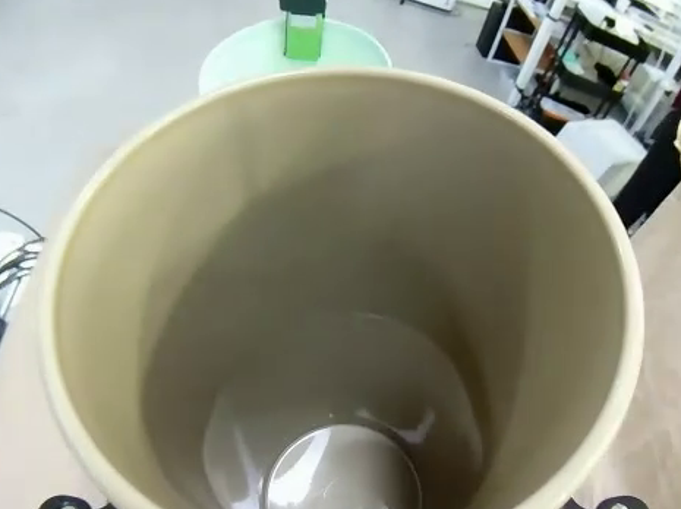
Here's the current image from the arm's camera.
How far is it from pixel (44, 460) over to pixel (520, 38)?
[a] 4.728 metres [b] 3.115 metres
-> b
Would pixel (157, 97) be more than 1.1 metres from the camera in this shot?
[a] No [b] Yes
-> b
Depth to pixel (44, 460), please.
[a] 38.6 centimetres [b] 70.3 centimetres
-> a
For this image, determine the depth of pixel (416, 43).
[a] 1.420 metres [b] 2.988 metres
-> b
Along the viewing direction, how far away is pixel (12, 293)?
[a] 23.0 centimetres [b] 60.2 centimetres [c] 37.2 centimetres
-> b
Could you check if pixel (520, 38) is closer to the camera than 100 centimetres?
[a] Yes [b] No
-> b
